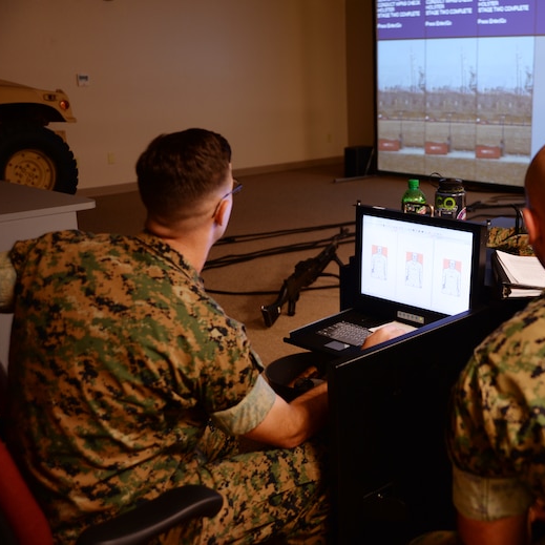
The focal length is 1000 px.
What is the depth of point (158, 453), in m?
2.101
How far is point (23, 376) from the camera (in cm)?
202.3
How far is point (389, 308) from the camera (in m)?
2.780
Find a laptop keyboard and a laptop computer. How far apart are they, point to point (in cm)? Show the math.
Laptop keyboard: pixel (347, 333), depth ≈ 271.8 cm
Laptop computer: pixel (403, 277), depth ≈ 270.6 cm
Offset across the image ≈ 21.7 cm
Depth offset = 271.8 - 270.6 = 1.2 cm
Straight-line distance = √(offset across the image² + depth offset²) = √(21.7² + 1.2²) = 21.7 cm
